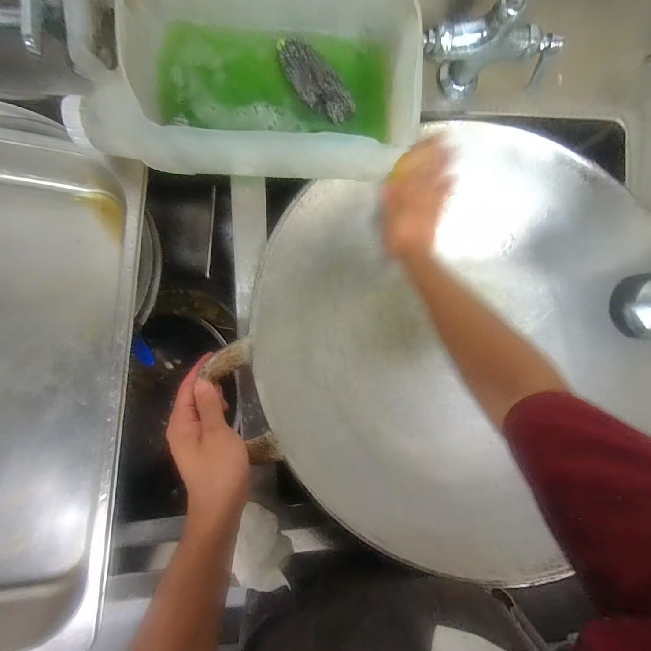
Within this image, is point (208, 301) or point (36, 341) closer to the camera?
point (36, 341)

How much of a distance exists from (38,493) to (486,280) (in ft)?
2.274

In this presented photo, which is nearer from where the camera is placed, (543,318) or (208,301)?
(543,318)

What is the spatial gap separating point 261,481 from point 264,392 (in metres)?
0.124

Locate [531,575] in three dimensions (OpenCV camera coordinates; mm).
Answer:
(216, 262, 345)

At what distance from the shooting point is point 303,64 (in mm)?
376

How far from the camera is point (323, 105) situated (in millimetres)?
390

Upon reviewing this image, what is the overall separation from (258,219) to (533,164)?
0.406 metres

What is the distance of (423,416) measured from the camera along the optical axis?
20.38 inches

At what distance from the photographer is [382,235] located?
52.7 cm

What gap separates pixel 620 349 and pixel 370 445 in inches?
15.04

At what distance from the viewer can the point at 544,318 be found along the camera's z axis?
53.4cm

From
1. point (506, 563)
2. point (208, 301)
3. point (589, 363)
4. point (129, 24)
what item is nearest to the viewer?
point (129, 24)

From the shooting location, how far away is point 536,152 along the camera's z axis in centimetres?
46.9

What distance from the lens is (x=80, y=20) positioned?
31.0cm

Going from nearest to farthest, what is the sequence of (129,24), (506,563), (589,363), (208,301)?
1. (129,24)
2. (506,563)
3. (589,363)
4. (208,301)

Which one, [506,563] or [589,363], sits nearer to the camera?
[506,563]

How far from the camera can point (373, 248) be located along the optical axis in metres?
0.533

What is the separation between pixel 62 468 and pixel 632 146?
0.865 metres

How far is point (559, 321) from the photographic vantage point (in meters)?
0.523

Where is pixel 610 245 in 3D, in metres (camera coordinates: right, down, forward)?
(0.410, -0.115, 0.473)

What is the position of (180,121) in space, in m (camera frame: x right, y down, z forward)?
(-0.167, -0.234, 0.378)

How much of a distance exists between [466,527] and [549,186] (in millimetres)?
489
